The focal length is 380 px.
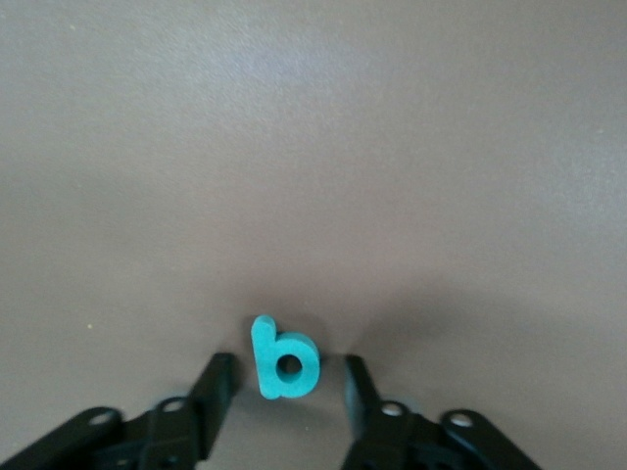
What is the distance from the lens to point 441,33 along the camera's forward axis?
0.140 m

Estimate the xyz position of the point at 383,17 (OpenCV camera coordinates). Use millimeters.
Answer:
(25, -82, 140)

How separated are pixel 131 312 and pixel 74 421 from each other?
55mm

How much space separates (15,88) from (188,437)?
14.8 cm

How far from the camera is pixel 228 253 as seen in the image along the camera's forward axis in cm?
15.1

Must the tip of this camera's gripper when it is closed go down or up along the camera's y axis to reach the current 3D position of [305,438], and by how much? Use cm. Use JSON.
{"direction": "down", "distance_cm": 2.5}

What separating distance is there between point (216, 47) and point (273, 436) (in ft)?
0.519

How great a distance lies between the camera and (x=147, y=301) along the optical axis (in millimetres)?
155

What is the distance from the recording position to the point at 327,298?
0.152m

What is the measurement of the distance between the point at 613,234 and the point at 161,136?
0.180 m

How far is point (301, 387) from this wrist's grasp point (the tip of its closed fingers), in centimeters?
1.8

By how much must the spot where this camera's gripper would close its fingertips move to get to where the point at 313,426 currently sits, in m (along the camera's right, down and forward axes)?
(0.010, 0.020, -0.006)

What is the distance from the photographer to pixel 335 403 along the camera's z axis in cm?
15.6

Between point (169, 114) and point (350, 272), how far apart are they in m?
0.094

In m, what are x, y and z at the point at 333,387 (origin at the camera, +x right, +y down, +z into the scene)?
(0.007, 0.062, 0.156)

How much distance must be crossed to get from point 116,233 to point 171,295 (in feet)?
0.110

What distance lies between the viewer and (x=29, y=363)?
0.159m

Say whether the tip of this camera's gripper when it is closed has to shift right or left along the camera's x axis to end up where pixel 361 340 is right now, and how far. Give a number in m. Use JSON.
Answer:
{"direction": "right", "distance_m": 0.029}

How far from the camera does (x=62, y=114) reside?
148 millimetres

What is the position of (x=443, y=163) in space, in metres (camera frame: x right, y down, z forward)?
(0.049, -0.028, 0.145)

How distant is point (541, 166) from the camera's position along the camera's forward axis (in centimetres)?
14.4

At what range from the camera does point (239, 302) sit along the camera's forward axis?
153 mm
